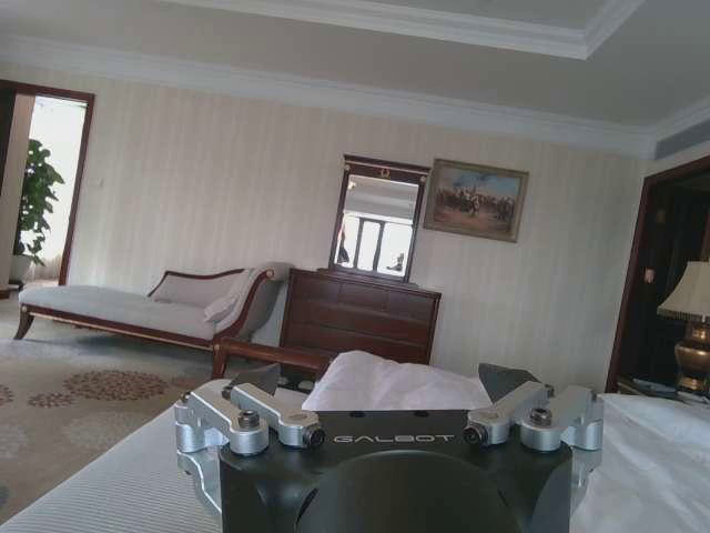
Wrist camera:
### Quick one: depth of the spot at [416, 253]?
roughly 12.1 feet

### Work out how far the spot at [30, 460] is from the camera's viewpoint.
roughly 5.6 feet

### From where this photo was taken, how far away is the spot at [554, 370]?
roughly 11.9 feet

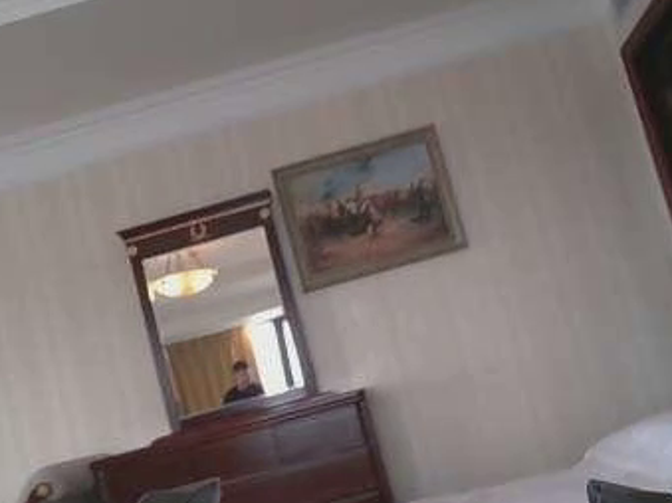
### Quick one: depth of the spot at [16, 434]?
roughly 11.8 feet

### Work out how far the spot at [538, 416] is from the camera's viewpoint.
roughly 11.2 feet

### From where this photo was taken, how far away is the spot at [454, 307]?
roughly 11.5 feet

